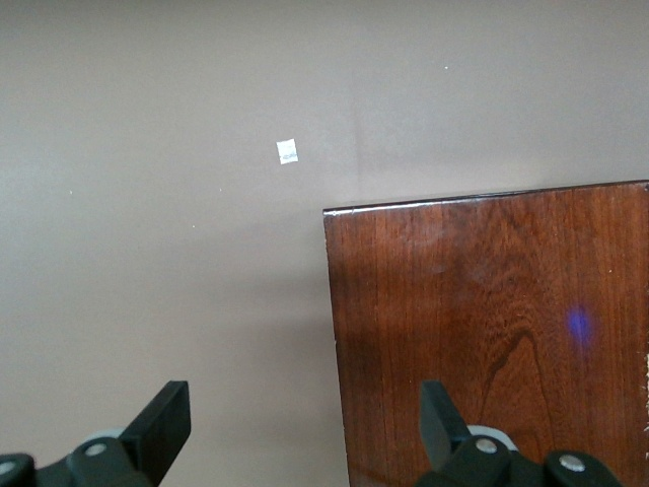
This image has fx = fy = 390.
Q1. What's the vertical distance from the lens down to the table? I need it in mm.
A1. 323 mm

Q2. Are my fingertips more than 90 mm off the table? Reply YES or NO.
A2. YES

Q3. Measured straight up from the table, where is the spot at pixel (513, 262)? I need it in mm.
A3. 0 mm

